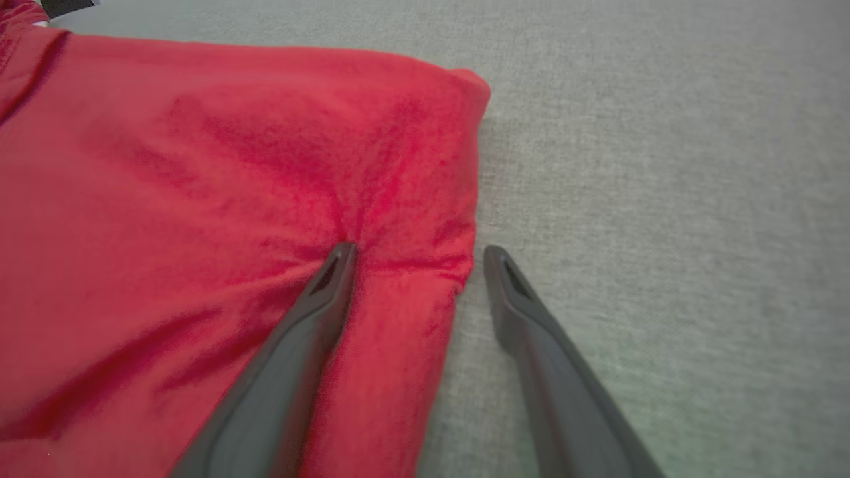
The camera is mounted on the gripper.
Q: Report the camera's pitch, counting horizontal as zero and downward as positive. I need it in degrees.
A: Around 58°
